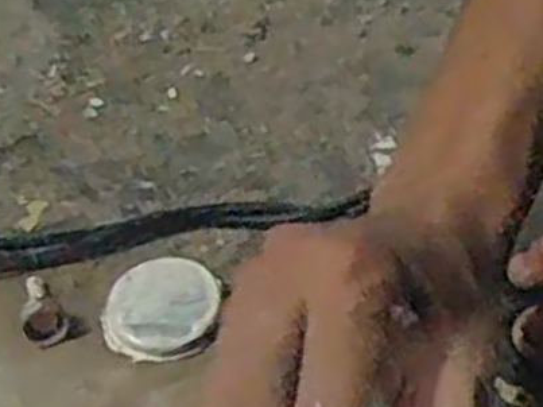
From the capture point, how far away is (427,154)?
0.34 m

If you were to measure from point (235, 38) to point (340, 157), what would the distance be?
0.12m

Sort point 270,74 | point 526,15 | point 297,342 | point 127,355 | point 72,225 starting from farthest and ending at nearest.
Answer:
point 270,74, point 72,225, point 127,355, point 526,15, point 297,342

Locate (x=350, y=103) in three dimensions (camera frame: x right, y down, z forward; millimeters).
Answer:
(46, -59, 590)

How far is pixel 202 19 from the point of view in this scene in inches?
25.27

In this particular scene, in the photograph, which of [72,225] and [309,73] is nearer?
[72,225]

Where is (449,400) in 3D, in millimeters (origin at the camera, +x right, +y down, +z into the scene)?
(50, 56, 285)

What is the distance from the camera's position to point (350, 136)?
57.0 centimetres

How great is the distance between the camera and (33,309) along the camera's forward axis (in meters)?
0.47

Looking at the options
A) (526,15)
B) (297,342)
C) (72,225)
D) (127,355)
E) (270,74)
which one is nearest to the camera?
(297,342)

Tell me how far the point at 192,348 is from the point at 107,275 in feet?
0.22

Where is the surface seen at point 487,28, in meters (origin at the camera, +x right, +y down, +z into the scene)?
(0.077, -0.062, 0.362)

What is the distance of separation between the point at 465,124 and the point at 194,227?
8.61 inches

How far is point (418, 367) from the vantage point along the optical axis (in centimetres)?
28.7

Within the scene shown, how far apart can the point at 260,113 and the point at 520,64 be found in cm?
25.6

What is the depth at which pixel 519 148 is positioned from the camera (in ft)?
1.11

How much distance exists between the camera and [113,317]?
0.48 m

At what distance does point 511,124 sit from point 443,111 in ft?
0.08

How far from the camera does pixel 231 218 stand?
20.94 inches

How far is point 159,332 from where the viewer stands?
1.559ft

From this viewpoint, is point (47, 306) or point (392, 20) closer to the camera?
point (47, 306)

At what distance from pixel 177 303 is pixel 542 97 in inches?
8.43

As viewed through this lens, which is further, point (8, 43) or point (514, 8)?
point (8, 43)
